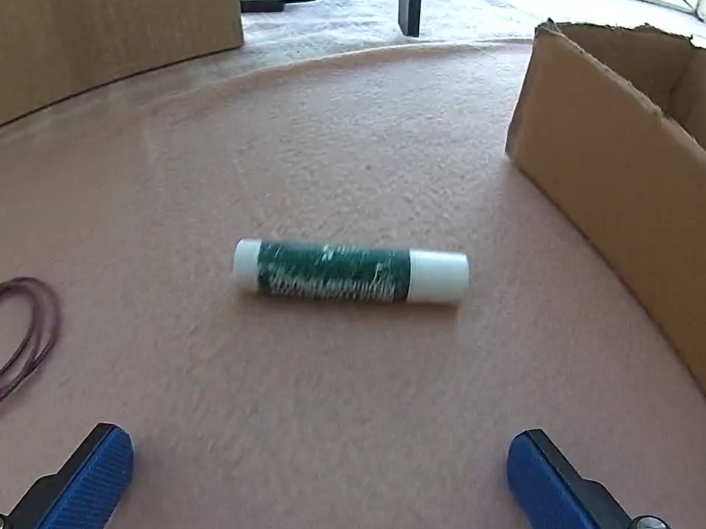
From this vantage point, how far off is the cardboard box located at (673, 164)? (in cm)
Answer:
10.4 cm.
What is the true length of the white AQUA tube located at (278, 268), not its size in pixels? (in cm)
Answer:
6.9 cm.
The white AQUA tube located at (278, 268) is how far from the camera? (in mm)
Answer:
132 mm.
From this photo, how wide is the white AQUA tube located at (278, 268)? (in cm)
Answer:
1.6 cm.
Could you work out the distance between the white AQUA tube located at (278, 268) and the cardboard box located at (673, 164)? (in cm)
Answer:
12.7 cm.
